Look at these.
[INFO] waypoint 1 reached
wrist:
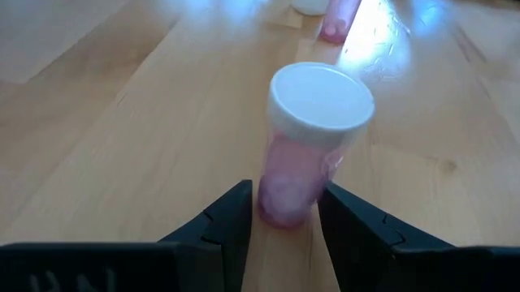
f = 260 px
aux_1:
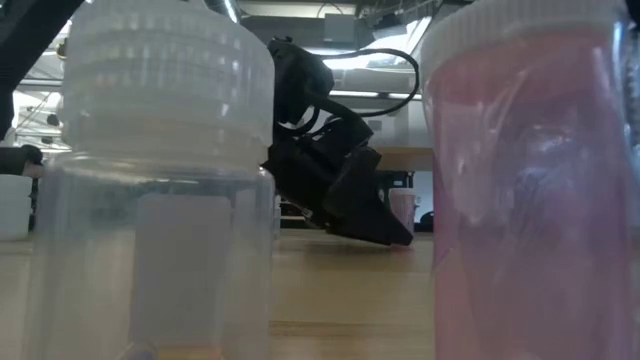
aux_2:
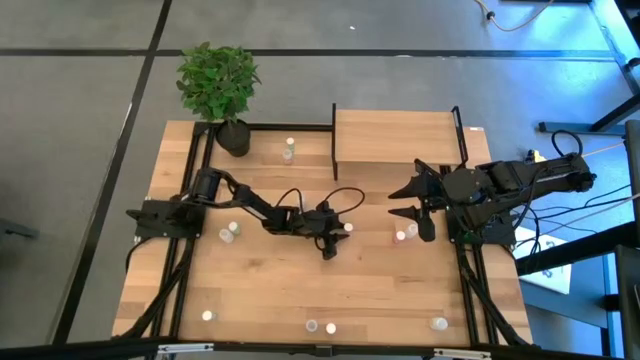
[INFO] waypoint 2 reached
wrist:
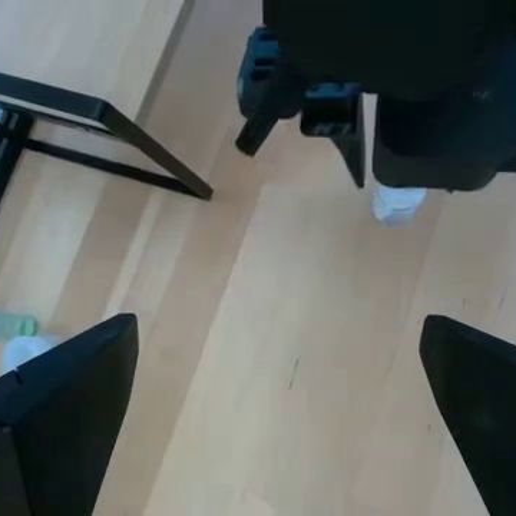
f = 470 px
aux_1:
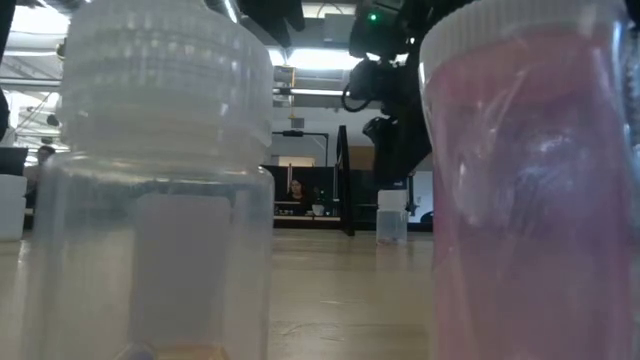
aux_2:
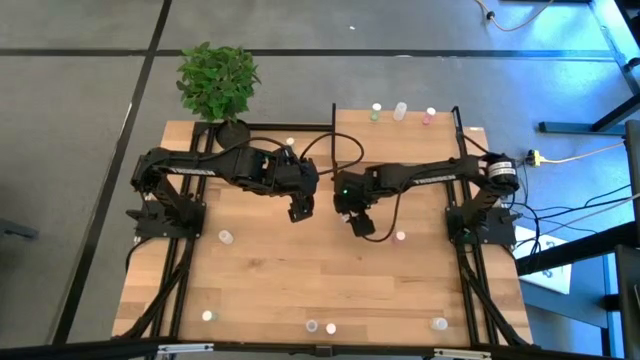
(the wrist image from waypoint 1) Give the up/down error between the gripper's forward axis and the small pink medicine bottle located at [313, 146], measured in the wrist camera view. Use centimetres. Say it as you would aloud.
three centimetres up
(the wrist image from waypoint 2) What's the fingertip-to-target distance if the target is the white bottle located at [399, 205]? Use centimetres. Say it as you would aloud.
twenty-three centimetres
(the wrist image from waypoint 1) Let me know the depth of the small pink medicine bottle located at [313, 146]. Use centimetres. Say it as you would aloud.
seven centimetres
